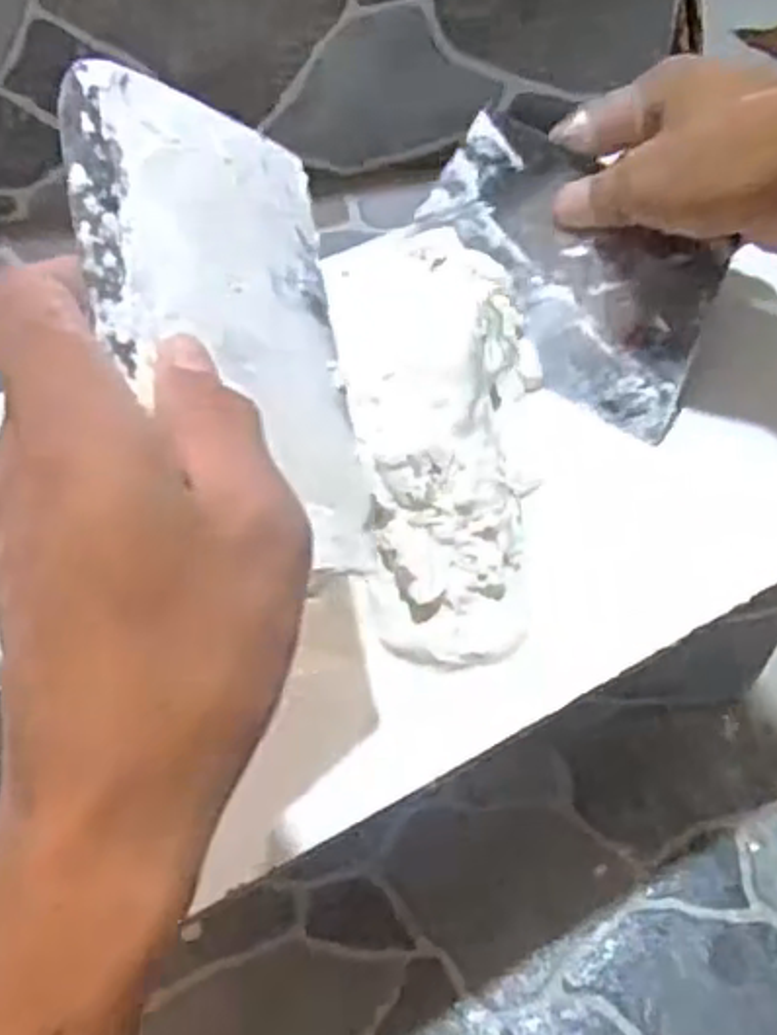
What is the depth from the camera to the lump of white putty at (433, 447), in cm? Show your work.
Edge pixels: (414, 224), (470, 667)
Real size across the line of sight ≈ 16.8 cm
Size in pixels = √((470 − 414)² + (667 − 224)²) = 447 px
Focal length ≈ 1090 px
Depth = focal length × real size ÷ size in pixels = 1090 × 16.8 ÷ 447 = 41.0 cm
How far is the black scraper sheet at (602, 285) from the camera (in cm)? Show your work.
Edge pixels: (420, 205), (690, 369)
Real size across the line of sight ≈ 13.1 cm
Size in pixels = √((690 − 420)² + (369 − 205)²) = 316 px
Depth = focal length × real size ÷ size in pixels = 1090 × 13.1 ÷ 316 = 45.2 cm
